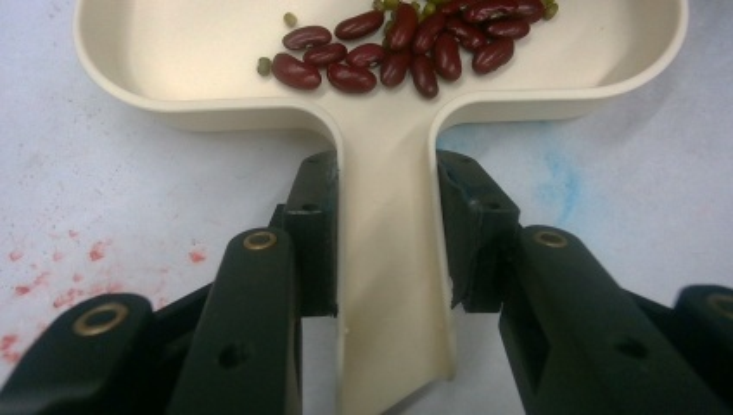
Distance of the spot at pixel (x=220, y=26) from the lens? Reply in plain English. Seen from the camera, the spot at pixel (x=220, y=26) lies at a depth of 4.7 in.
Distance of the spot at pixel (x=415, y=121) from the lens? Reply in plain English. Seen from the camera, the spot at pixel (x=415, y=121) lies at a depth of 4.2 in.
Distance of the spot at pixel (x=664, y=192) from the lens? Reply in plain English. Seen from the camera, the spot at pixel (x=664, y=192) lies at a depth of 4.5 in.
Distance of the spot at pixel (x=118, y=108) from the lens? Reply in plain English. Seen from the camera, the spot at pixel (x=118, y=108) lies at a depth of 5.0 in.
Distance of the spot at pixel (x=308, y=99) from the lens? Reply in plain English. Seen from the camera, the spot at pixel (x=308, y=99) lies at a depth of 4.3 in.
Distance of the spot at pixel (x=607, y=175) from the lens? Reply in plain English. Seen from the camera, the spot at pixel (x=607, y=175) lies at a depth of 4.6 in.
